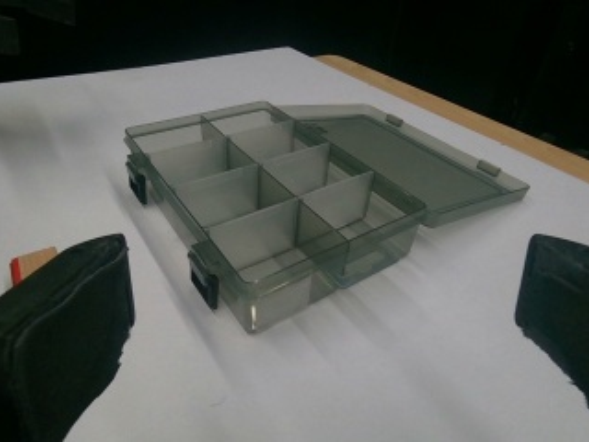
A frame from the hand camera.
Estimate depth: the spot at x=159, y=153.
28.3 centimetres
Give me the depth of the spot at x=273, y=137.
33.3 centimetres
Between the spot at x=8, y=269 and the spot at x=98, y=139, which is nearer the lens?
The spot at x=8, y=269
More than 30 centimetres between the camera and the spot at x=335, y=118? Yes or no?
Yes
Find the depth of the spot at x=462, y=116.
51.5 centimetres
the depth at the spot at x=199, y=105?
45.7 centimetres
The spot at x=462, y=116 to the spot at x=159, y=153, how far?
39.9 centimetres
